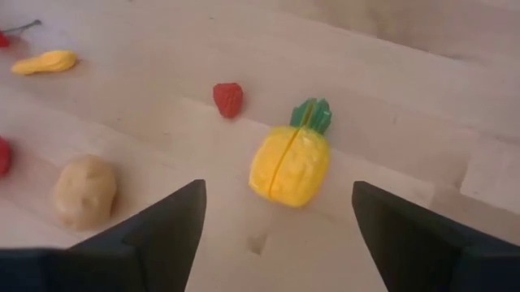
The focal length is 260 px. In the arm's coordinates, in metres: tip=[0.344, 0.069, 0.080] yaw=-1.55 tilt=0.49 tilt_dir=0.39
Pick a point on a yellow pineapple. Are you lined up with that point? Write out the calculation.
Yellow pineapple: pixel (290, 163)
Where the gripper would land: (292, 183)
Offset right in the image ≈ -0.002 m
Offset up in the image ≈ 0.012 m
Image right, in the arm's axes = (cos(yaw), sin(yaw)) = (cos(-1.55), sin(-1.55)) = (0.021, -1.000)
Image up, in the arm's axes = (-sin(yaw), cos(yaw)) = (1.000, 0.021)
Move = offset right × image right + offset up × image up = -0.002 × (0.021, -1.000) + 0.012 × (1.000, 0.021) = (0.012, 0.002) m
Target = tip + move = (0.344, 0.069) + (0.012, 0.002) = (0.356, 0.071) m
Distance to move = √(0.012² + 0.002²) = 0.012 m
Lined up (within 0.02 m)? 0.012 < 0.02, so yes
